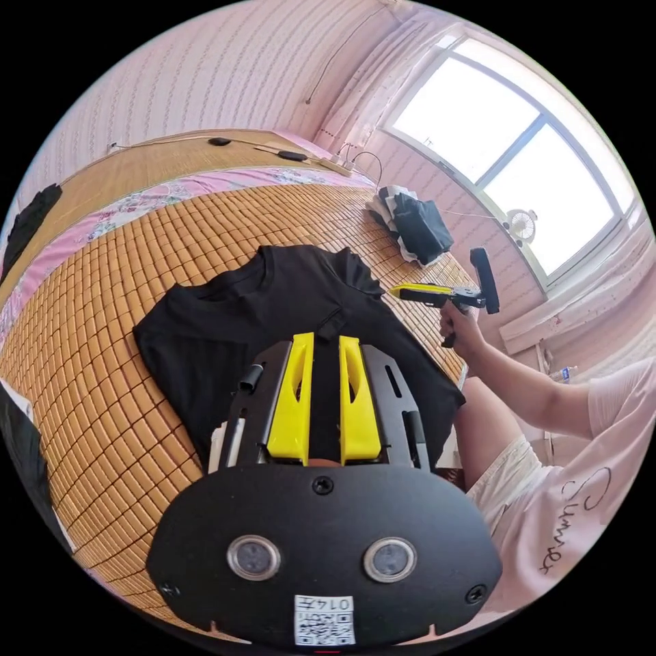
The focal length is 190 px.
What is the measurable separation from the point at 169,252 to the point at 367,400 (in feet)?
1.44

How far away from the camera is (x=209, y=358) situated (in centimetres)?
24.6

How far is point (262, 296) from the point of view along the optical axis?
0.33 m

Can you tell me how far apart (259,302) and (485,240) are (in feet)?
5.85

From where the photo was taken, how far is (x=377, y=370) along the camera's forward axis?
0.09 meters

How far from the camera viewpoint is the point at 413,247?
1.960ft

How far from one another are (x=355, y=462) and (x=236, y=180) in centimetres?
76.7

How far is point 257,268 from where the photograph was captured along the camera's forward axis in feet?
1.15

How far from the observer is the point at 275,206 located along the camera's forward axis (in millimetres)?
476

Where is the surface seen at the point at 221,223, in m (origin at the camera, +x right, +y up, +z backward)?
(-0.261, 0.260, -0.365)

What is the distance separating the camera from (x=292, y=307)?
0.35 meters

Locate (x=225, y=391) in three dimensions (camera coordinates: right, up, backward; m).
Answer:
(-0.148, -0.080, -0.238)

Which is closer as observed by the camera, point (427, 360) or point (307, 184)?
point (427, 360)

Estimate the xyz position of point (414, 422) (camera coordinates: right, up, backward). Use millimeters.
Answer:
(34, -36, -71)

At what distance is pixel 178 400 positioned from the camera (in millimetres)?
201

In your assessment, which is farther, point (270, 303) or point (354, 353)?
point (270, 303)

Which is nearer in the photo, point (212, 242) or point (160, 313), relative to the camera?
point (160, 313)

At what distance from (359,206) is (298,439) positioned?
2.878ft

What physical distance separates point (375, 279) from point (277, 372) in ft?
1.54

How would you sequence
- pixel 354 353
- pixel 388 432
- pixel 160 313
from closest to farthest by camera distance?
pixel 388 432, pixel 354 353, pixel 160 313

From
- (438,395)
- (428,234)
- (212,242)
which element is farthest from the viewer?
(428,234)

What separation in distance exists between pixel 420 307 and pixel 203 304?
540mm

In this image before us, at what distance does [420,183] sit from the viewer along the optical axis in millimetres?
1216
